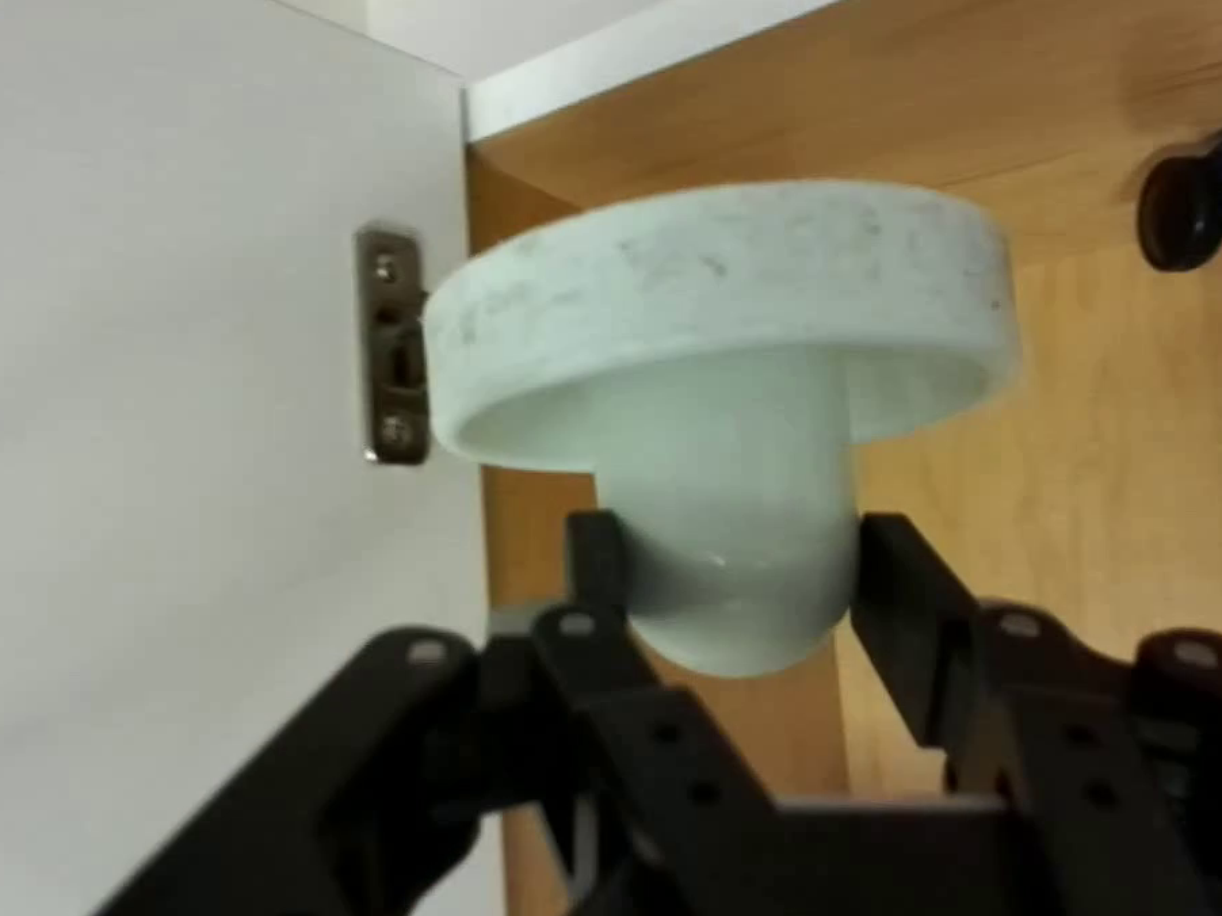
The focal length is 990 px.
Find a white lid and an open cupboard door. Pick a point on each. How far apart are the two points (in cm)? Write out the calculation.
White lid: pixel (722, 266), depth ≈ 13.1 cm
Open cupboard door: pixel (87, 451), depth ≈ 21.0 cm
Offset in the image plane ≈ 12.3 cm
Depth offset = 21.0 − 13.1 = 7.9 cm
Total distance = √(offset in the image plane² + depth offset²) = √(12.3² + 7.9²) = 14.6 cm
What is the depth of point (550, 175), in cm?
33.3
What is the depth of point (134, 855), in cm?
20.5
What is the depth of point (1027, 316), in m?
0.47
